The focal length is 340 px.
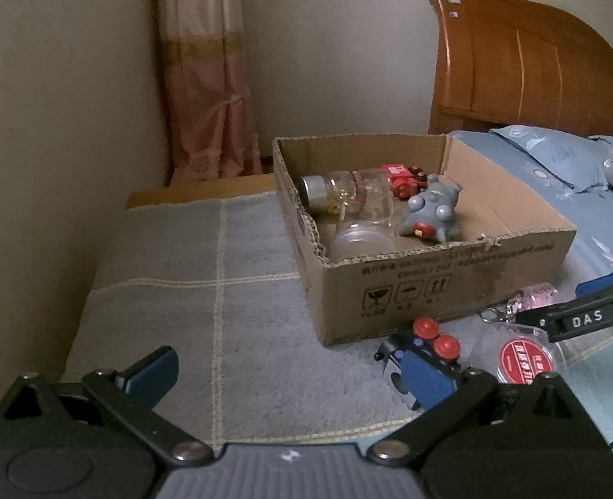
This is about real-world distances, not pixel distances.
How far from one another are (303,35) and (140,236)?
0.998 metres

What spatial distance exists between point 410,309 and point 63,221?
14.52 inches

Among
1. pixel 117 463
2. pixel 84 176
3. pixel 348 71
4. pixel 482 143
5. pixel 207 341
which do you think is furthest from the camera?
pixel 348 71

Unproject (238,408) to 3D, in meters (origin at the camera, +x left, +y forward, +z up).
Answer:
(0.043, 0.200, -0.101)

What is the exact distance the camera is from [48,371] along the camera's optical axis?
0.804ft

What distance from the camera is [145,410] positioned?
70 mm

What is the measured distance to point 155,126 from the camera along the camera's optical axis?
29.66 inches

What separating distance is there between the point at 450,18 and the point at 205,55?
2.721ft

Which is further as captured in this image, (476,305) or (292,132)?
(292,132)

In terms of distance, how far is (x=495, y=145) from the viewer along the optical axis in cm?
98.9

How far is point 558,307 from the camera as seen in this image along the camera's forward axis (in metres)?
0.188

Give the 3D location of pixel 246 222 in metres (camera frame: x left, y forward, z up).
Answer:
(0.065, 0.368, 0.029)

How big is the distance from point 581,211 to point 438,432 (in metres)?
0.946

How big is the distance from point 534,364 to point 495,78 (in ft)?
3.985

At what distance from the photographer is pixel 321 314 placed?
0.731ft

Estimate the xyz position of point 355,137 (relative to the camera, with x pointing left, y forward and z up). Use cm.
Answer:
(-6.1, 41.0, 14.0)

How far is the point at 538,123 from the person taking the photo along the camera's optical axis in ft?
3.635

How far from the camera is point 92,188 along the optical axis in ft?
1.323

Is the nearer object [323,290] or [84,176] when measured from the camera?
[323,290]

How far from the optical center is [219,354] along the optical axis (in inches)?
9.18

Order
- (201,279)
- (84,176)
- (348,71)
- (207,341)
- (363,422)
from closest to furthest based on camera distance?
(363,422)
(207,341)
(201,279)
(84,176)
(348,71)

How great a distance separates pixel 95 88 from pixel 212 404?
18.51 inches

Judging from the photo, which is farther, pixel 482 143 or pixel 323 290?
pixel 482 143
